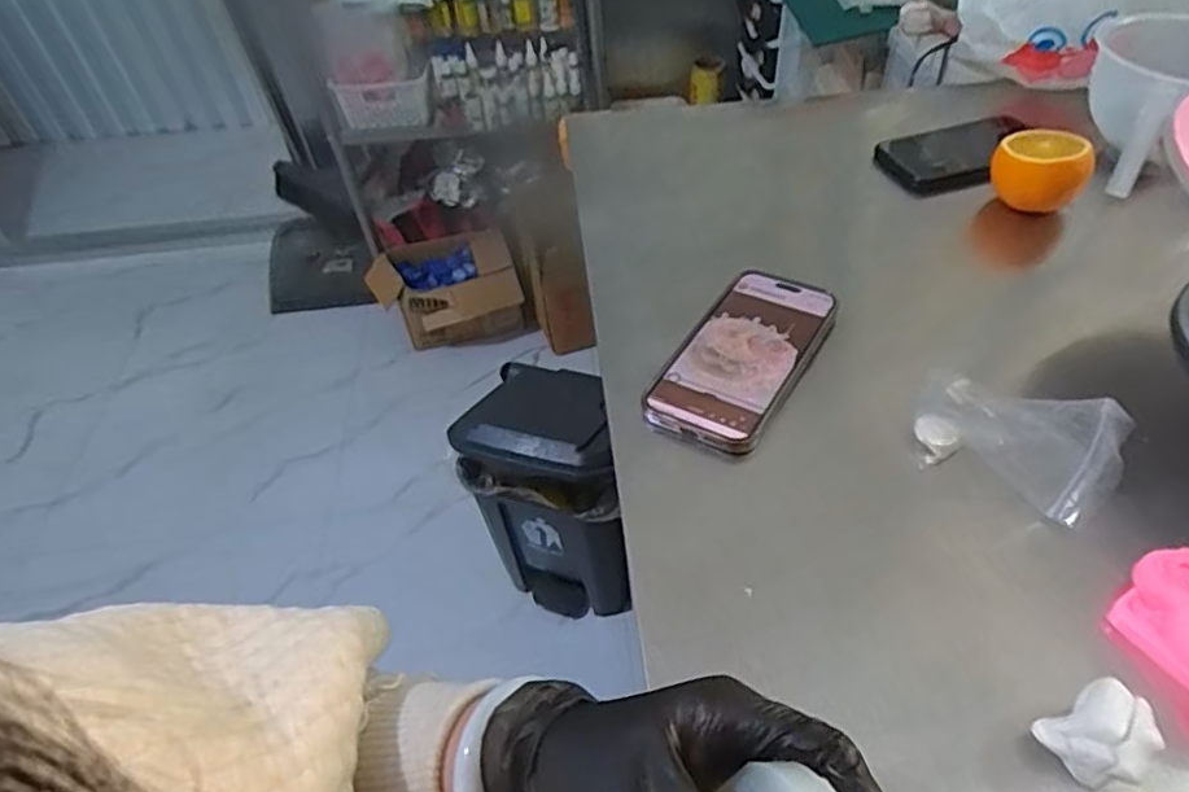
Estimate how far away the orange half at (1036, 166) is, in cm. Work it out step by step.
Edge pixels: (990, 171), (1094, 171)
True size ≈ 8.5 cm
Size in the image = 1094 - 990 = 104 px
Focal length ≈ 730 px
Depth = focal length * true size / size in the image = 730 * 8.5 / 104 = 59.7 cm
